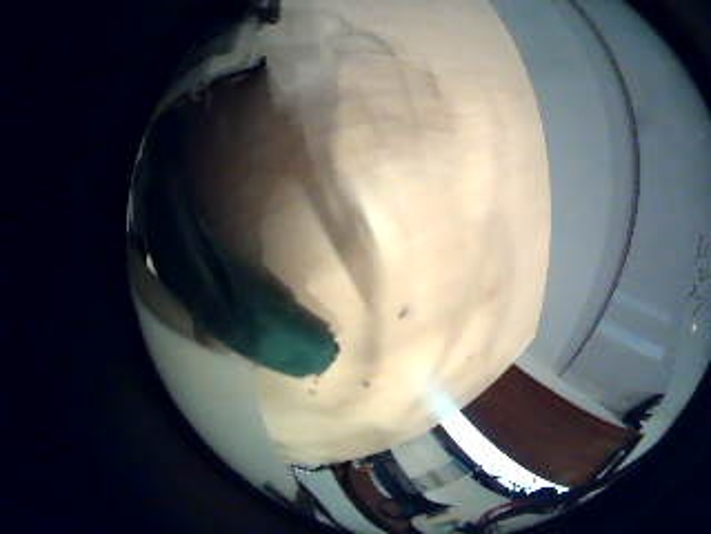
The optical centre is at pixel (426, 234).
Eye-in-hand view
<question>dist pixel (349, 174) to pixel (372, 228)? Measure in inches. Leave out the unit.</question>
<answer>1.0</answer>
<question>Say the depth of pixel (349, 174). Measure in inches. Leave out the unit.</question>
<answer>2.6</answer>
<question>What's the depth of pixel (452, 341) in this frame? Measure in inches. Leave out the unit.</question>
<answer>4.9</answer>
